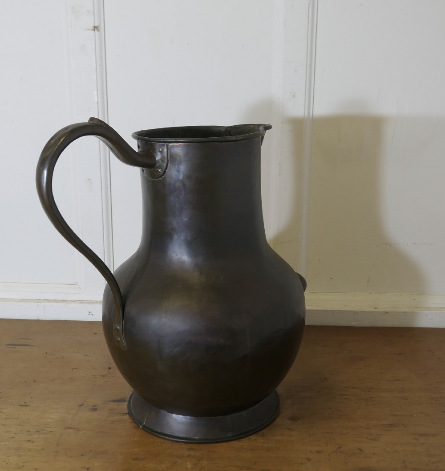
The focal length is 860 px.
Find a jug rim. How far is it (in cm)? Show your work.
Position in the image: (203, 133)
Edges: (132, 136), (271, 128)
Size in the image = √((271 − 132)² + (136 − 128)²) = 139 px
Physical size ≈ 19.5 cm
Depth = focal length × physical size ÷ size in the image = 860 × 19.5 ÷ 139 = 120.6 cm
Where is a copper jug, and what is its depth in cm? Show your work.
Position in the image: (194, 282)
Edges: (163, 129), (225, 440)
Size in the image = √((225 − 163)² + (440 − 129)²) = 317 px
Physical size ≈ 41.2 cm
Depth = focal length × physical size ÷ size in the image = 860 × 41.2 ÷ 317 = 111.8 cm
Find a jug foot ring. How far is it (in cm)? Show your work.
Position in the image: (203, 423)
Edges: (136, 422), (276, 415)
Size in the image = √((276 − 136)² + (422 − 415)²) = 140 px
Physical size ≈ 19.1 cm
Depth = focal length × physical size ÷ size in the image = 860 × 19.1 ÷ 140 = 117.3 cm
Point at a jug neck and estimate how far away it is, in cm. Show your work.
Position in the image: (205, 202)
Edges: (145, 248), (259, 158)
Size in the image = √((259 − 145)² + (248 − 158)²) = 145 px
Physical size ≈ 18.8 cm
Depth = focal length × physical size ÷ size in the image = 860 × 18.8 ÷ 145 = 111.5 cm
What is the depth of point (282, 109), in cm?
144.6
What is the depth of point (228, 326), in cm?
108.8
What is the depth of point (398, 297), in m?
1.53
